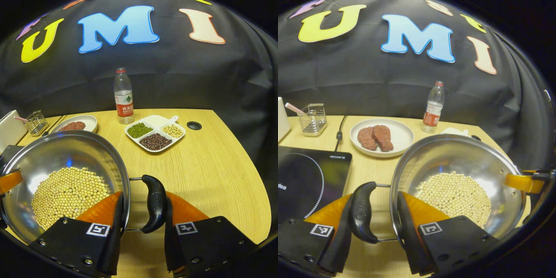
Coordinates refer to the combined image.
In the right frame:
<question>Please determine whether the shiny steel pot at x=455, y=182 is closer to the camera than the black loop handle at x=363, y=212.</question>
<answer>no</answer>
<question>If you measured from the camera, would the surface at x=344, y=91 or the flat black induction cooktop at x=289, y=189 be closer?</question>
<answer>The flat black induction cooktop at x=289, y=189.</answer>
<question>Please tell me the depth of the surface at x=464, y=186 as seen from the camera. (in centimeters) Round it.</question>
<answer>Somewhere near 25 cm.</answer>
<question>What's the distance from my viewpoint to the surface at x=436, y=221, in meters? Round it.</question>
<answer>I'd estimate 0.08 m.</answer>
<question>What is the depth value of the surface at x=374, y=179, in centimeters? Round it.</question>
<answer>It's 27 cm away.</answer>
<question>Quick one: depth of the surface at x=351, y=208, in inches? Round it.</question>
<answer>Maybe 3 in.</answer>
